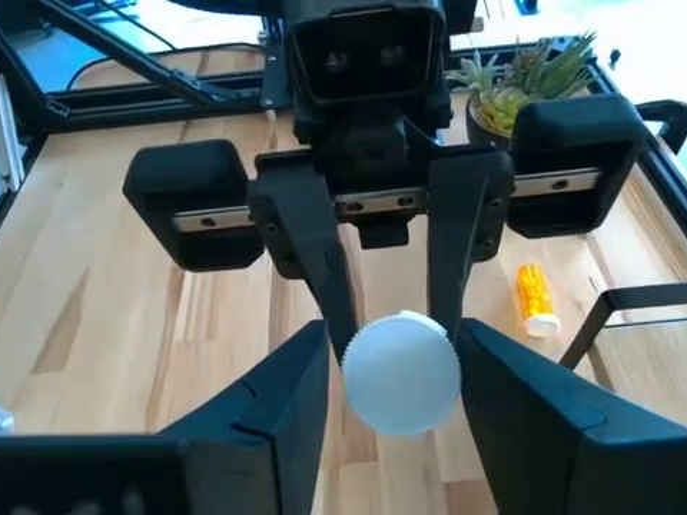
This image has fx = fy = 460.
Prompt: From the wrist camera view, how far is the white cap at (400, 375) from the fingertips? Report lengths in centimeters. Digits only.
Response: 1.1

